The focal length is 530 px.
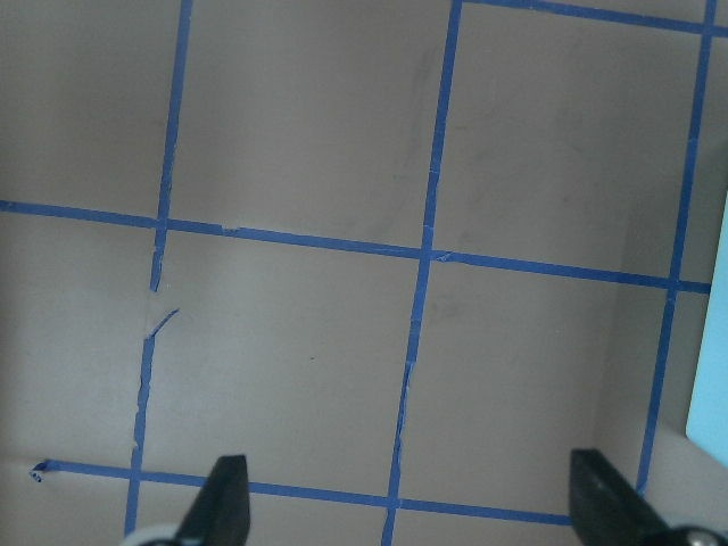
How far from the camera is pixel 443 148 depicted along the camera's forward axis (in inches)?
19.21

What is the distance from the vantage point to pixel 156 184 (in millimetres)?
485

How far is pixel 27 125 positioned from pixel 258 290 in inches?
10.14

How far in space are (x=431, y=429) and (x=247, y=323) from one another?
20.1 cm

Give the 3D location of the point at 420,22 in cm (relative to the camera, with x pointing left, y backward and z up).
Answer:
(-4.9, -48.1, 22.8)

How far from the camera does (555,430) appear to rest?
1.656 ft

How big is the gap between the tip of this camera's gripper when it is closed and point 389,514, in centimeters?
38.8

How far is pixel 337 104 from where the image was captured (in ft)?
1.587

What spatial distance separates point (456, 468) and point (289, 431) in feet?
0.535

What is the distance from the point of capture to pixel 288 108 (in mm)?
483

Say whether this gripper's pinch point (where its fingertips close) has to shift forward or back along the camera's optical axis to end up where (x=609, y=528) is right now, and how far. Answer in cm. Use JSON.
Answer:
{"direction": "back", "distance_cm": 3.9}

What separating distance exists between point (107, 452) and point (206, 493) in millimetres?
444

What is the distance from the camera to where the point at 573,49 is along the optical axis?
0.485m

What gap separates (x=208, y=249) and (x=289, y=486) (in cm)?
23.6

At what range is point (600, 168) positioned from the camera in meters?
0.491

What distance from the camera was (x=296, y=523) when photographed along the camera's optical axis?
50.5cm

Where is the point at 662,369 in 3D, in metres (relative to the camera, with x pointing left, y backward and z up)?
(-0.283, -0.504, -0.092)

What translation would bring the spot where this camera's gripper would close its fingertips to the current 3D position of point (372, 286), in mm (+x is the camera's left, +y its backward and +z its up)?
(6, -334, 46)

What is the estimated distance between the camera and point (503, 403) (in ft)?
1.648

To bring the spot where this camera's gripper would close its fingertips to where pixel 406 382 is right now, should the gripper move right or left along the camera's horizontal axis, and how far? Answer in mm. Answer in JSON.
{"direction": "right", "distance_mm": 26}

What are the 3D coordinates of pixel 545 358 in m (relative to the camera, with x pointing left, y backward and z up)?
(-0.169, -0.501, -0.081)

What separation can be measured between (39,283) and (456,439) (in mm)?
416
